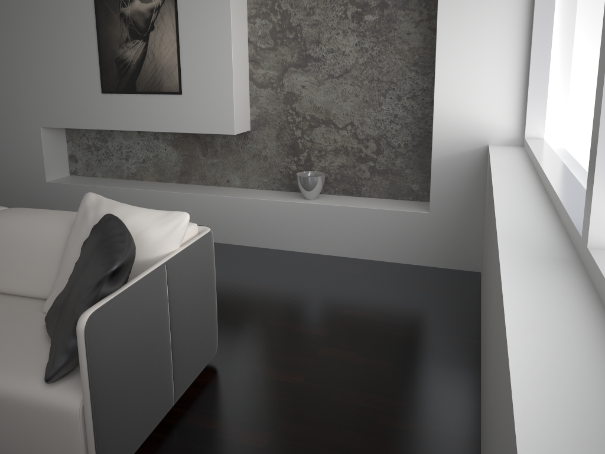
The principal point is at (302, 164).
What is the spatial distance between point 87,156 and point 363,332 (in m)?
3.19

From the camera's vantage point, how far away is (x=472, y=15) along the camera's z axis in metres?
3.24

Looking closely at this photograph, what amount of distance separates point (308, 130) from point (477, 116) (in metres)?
1.28

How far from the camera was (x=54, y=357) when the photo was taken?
1695 mm

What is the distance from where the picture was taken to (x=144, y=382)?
1.86 m

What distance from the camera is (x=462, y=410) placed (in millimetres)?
2124

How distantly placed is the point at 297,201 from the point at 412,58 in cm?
132

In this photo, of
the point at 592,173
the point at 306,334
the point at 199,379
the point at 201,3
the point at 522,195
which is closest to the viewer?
the point at 592,173

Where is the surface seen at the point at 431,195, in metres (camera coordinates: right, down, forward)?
(0.87, 0.21, 3.53)

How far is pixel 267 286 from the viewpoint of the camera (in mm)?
3323

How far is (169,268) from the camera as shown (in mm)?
2002

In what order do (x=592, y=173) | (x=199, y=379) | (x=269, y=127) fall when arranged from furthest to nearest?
(x=269, y=127) > (x=199, y=379) > (x=592, y=173)

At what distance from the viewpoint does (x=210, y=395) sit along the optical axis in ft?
7.33

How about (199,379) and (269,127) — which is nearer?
(199,379)

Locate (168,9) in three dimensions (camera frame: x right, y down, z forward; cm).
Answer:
(-100, -116, 390)

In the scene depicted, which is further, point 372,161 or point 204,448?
point 372,161

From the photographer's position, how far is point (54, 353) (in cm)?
173

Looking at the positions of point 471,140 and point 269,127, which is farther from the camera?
point 269,127

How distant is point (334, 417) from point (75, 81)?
343cm

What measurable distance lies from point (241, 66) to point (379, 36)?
106 centimetres

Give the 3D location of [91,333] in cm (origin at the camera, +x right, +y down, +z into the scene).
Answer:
(-64, 51, 157)

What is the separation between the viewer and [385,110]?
3.80m

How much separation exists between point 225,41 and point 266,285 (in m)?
1.77
